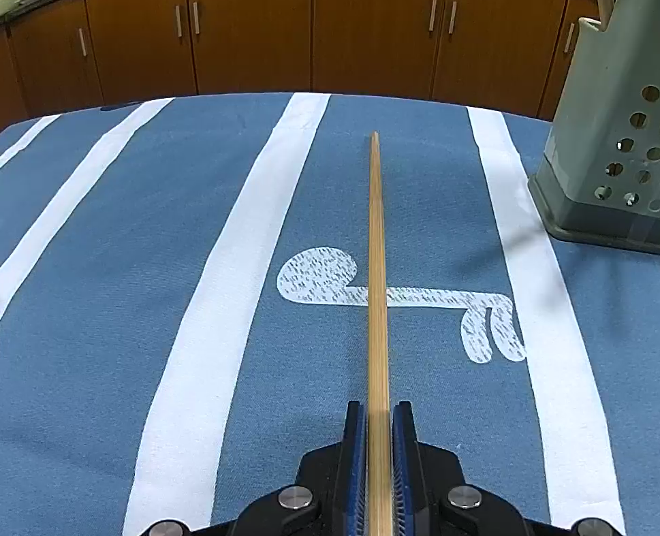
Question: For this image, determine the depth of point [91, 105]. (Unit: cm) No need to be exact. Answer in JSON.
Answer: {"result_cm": 128}

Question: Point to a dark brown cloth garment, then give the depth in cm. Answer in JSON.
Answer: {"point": null, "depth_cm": null}

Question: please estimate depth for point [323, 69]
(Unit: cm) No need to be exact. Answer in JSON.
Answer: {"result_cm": 121}

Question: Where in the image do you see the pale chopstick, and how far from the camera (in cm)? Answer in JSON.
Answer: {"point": [377, 290], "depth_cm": 16}

